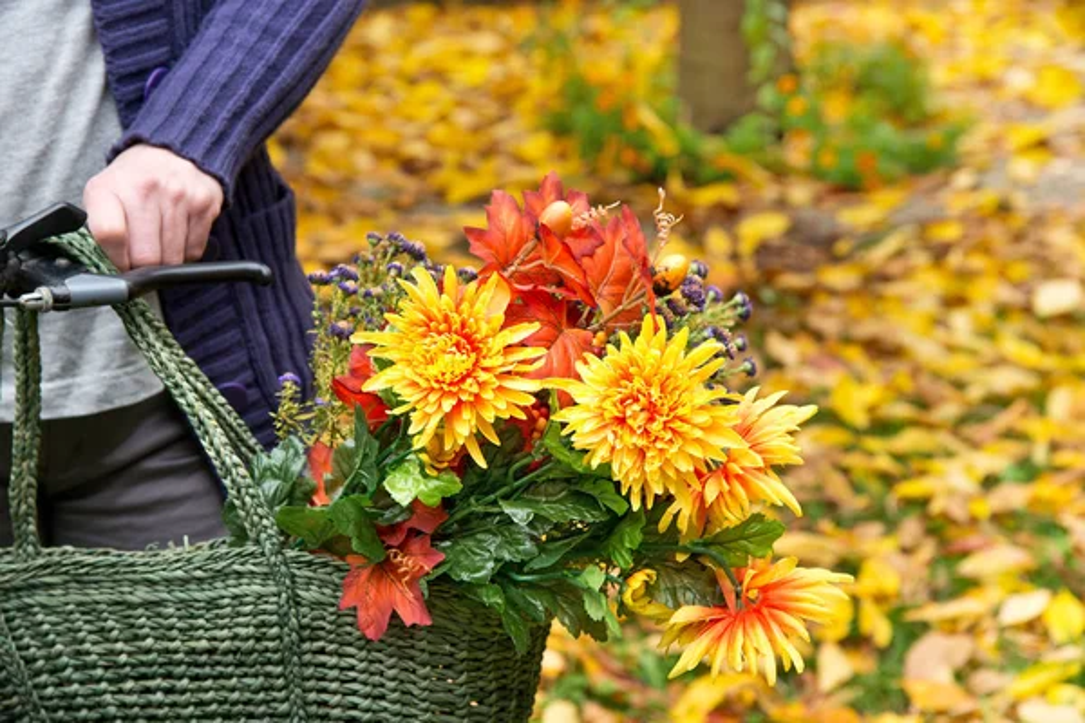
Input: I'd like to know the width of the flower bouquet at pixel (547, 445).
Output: Around 0.34m
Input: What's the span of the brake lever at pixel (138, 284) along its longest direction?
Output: Around 0.15m
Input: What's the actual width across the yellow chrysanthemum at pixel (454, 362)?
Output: Around 0.12m
